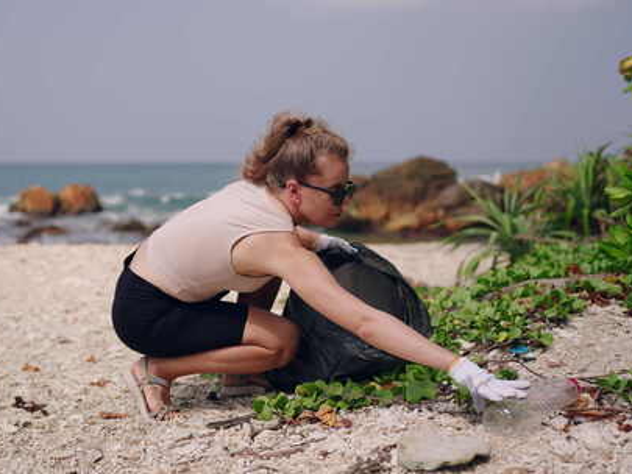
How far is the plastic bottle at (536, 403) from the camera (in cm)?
260.5
